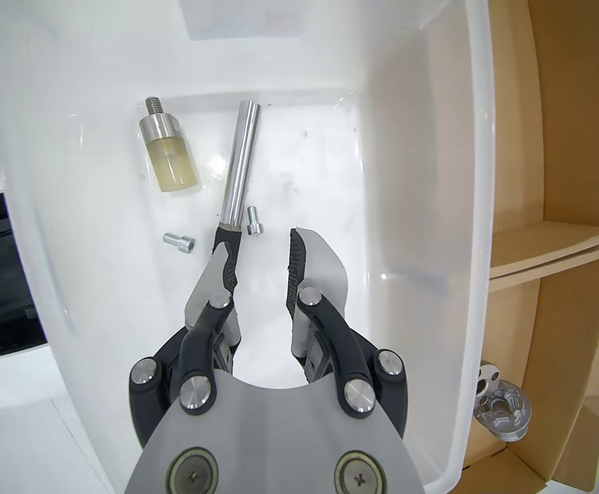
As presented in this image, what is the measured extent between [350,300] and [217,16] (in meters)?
0.25

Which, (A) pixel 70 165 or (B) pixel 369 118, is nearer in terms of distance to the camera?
(A) pixel 70 165

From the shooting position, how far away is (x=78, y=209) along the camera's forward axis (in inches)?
6.13

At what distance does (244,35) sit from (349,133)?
0.342ft

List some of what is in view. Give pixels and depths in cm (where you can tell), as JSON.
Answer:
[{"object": "steel rod", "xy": [241, 163], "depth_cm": 16.6}, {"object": "bin wall", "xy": [422, 234]}, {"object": "cylinder", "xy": [166, 149], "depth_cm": 14.4}]

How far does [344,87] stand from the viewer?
171mm

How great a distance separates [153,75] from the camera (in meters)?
0.15

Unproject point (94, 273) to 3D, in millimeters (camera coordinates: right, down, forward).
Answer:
(-140, 20, 167)

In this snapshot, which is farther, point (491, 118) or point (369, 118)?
point (369, 118)

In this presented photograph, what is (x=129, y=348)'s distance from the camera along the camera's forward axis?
0.599ft

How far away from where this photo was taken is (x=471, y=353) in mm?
132

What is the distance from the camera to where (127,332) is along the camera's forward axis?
18.0cm

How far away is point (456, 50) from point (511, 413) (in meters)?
0.34

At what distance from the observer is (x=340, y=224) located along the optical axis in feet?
0.63

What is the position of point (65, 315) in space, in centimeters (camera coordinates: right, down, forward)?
(-16.6, 5.2, 16.9)

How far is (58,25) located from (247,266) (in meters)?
0.21

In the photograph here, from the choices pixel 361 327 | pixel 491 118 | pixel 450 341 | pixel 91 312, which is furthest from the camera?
pixel 361 327

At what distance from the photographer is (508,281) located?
15.2cm
